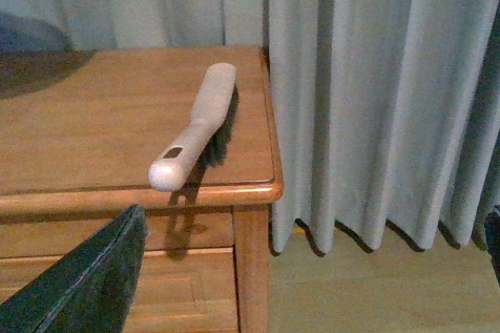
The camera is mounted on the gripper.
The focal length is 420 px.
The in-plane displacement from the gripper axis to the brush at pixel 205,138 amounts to 7.2 cm to the left and 12.0 cm down.
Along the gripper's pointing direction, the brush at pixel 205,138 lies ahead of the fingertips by 23.3 cm.
